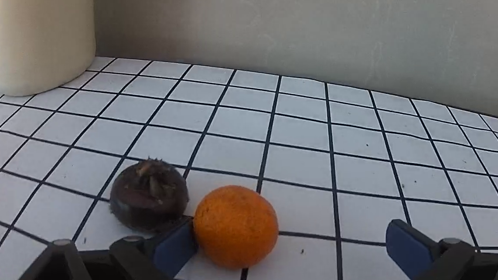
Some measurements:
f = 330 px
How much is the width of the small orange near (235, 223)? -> ~0.038 metres
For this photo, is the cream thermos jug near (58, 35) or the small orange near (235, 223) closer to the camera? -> The small orange
